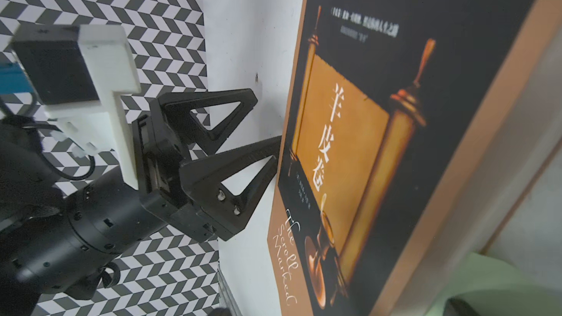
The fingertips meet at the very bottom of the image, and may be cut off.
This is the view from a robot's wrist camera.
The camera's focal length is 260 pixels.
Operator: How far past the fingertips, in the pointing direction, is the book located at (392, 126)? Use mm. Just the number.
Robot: 18
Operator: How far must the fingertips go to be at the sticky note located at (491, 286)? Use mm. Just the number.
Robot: 60
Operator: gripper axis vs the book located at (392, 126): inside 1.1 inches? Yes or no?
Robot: No.
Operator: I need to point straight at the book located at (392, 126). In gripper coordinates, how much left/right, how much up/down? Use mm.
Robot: right 26 and up 60
